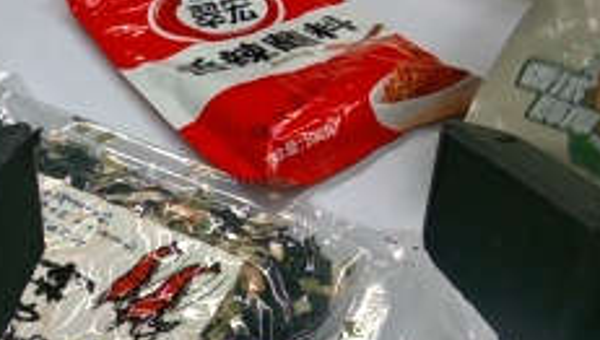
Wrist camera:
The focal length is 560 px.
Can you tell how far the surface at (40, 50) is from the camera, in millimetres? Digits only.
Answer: 296
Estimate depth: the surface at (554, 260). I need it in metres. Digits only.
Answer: 0.086
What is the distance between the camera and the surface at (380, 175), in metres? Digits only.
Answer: 0.258
